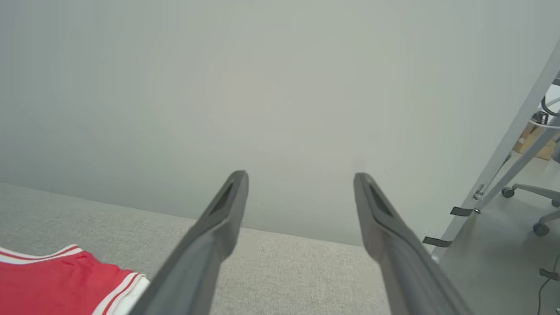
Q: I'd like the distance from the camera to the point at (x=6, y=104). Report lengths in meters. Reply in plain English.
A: 0.533 m, roughly.
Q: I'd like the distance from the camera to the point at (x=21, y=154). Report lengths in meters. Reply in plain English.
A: 0.578 m, roughly.
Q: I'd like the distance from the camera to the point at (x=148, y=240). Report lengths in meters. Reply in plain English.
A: 0.331 m, roughly.
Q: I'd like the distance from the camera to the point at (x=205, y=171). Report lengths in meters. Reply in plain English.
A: 0.545 m, roughly.
